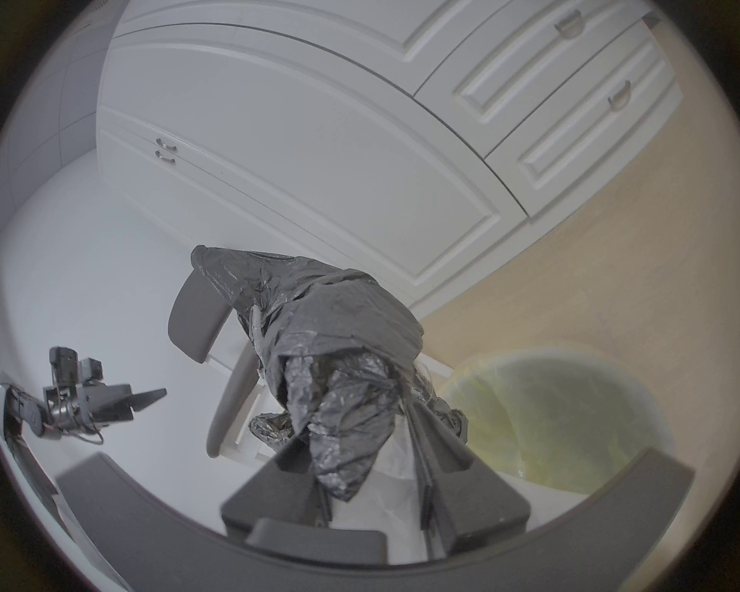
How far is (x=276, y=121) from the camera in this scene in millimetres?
323

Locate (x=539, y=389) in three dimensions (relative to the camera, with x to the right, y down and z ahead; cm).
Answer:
(13.9, 7.6, 12.5)

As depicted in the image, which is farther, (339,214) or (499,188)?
(339,214)

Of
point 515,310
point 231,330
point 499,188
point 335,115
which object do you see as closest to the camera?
point 335,115

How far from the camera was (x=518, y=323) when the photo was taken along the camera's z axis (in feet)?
1.231

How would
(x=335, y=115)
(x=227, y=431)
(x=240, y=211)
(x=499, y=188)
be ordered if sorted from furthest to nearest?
(x=240, y=211) > (x=499, y=188) > (x=335, y=115) > (x=227, y=431)

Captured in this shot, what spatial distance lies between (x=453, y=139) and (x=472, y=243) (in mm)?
247

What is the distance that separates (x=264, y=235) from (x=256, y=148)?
10.02 inches

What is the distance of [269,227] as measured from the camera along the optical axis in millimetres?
530

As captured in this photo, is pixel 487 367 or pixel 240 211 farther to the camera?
pixel 240 211

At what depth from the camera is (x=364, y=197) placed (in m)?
0.433

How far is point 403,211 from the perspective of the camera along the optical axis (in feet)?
1.451

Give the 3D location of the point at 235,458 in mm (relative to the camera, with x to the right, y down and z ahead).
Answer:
(-248, 297, 260)

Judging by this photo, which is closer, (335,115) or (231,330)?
(335,115)

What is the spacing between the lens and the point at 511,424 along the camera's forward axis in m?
0.153

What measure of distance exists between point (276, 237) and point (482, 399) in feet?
2.010

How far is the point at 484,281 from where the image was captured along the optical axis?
1.763 ft

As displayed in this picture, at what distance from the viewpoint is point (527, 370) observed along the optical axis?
0.130 metres

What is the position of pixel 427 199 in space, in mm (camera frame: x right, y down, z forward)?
(127, -216, 409)

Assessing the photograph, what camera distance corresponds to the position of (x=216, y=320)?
1.819 feet

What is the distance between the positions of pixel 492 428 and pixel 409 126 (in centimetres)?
48.6

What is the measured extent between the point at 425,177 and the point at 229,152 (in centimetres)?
49.3

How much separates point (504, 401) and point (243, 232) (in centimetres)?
73.1
